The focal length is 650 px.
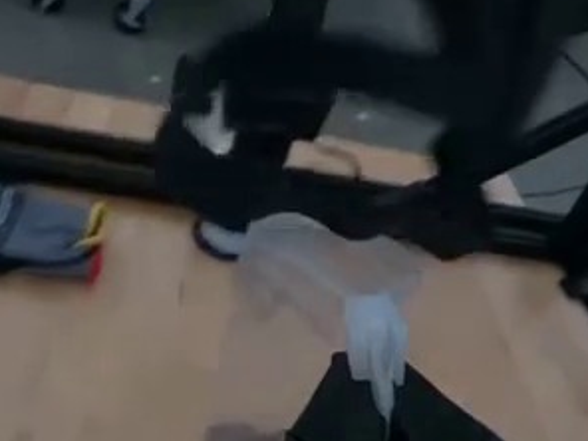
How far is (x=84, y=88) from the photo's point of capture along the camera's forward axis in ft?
7.320

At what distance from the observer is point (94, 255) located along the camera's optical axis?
1.702ft

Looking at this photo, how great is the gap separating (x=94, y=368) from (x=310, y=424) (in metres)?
0.410

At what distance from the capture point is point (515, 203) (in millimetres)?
770

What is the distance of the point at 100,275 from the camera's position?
1.716 feet

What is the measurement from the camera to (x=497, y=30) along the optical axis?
0.557 feet

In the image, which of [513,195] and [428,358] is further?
[513,195]

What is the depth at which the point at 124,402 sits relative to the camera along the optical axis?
0.435 m

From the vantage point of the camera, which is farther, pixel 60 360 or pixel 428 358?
pixel 428 358

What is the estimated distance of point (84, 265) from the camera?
0.509 metres

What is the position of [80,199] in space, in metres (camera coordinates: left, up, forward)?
(0.191, 0.018, 0.586)

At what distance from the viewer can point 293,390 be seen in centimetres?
48.0

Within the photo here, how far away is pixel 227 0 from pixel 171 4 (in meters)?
0.320

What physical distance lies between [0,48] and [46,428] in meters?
2.206

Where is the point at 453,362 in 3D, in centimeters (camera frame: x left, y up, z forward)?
(-13.9, -12.3, 54.5)

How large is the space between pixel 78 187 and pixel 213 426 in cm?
27.2

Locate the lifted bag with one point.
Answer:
[368, 330]
